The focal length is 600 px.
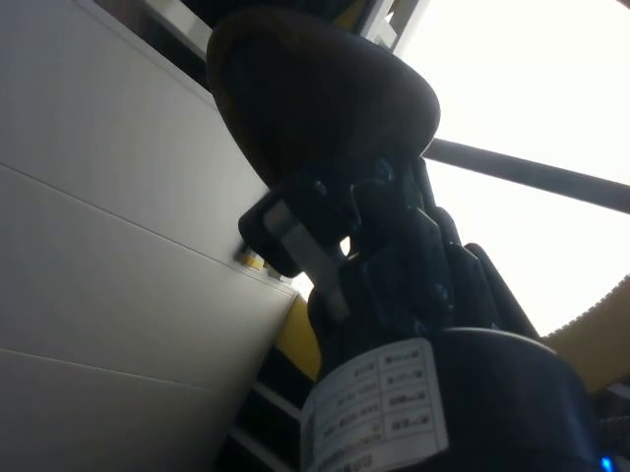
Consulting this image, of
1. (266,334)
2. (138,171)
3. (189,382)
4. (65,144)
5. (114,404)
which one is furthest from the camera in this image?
(266,334)

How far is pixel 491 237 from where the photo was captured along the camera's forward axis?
7.745 feet

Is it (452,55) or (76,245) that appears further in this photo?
(452,55)

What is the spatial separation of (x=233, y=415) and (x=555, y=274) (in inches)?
59.29

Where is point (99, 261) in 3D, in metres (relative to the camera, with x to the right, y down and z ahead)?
(-0.611, 0.041, 1.694)

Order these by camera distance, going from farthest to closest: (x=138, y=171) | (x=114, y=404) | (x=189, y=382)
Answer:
(x=189, y=382) → (x=114, y=404) → (x=138, y=171)

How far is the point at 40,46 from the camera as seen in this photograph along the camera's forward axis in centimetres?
131.6

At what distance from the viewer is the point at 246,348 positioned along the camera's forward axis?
2.543m

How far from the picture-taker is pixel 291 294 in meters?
2.650

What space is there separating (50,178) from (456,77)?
64.24 inches

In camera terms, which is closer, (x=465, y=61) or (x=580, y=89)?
(x=580, y=89)

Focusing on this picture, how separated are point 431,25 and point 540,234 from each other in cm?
97.8

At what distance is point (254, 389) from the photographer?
9.235 feet

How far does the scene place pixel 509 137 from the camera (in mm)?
2307

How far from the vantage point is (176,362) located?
2.190 meters

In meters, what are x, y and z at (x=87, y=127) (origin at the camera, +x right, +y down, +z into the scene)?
(-0.566, -0.294, 1.486)

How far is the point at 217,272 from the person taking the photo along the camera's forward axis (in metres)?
2.149

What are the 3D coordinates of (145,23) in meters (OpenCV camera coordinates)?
(-0.579, -0.756, 2.038)

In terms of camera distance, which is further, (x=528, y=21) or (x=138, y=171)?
(x=528, y=21)

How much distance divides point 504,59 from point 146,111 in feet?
4.569

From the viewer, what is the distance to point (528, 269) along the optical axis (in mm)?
2245

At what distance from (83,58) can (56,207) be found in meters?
0.375
